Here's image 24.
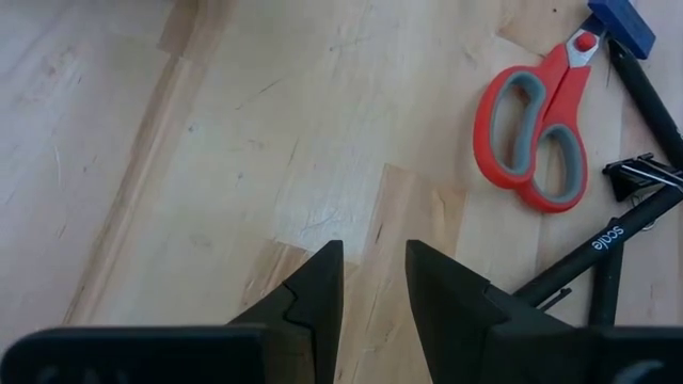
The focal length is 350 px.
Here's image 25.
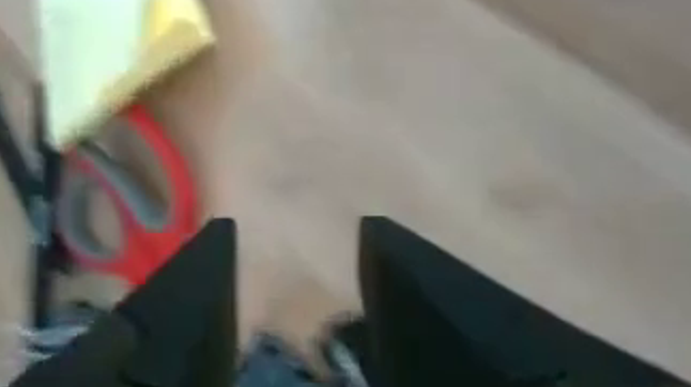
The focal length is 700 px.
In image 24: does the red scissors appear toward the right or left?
right
